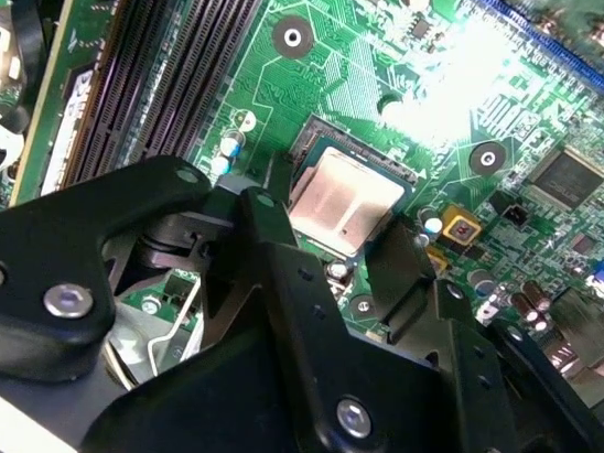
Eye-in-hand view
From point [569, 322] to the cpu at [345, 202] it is 10.1 cm.
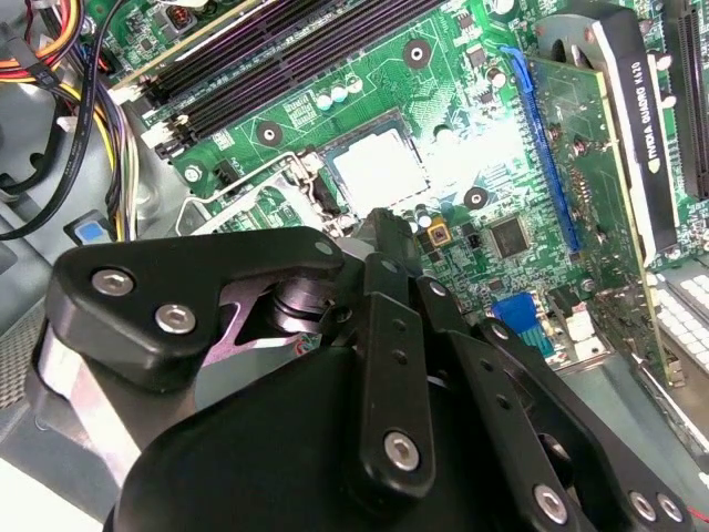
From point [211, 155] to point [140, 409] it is 16.6 cm.
